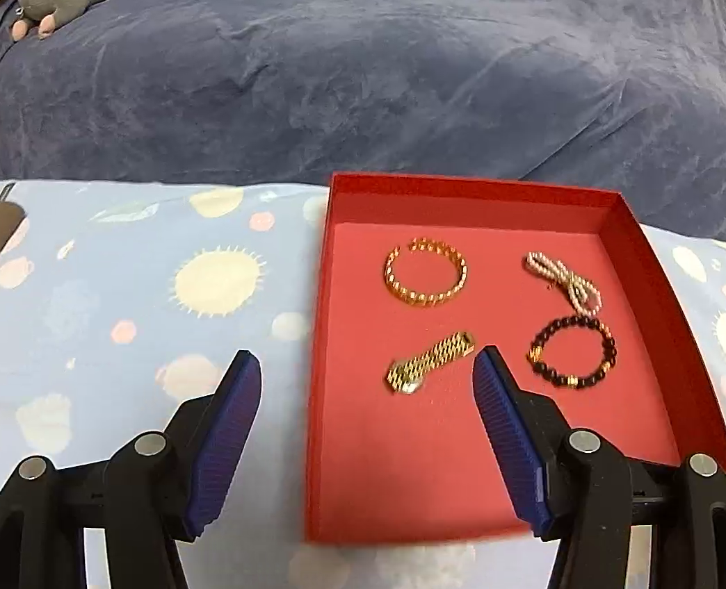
the spot at (449, 355) distance from viewpoint	26.0 cm.
the spot at (512, 142) range from camera	70.2 cm.
front-most of the spot at (443, 154), the spot at (4, 242)	The spot at (4, 242).
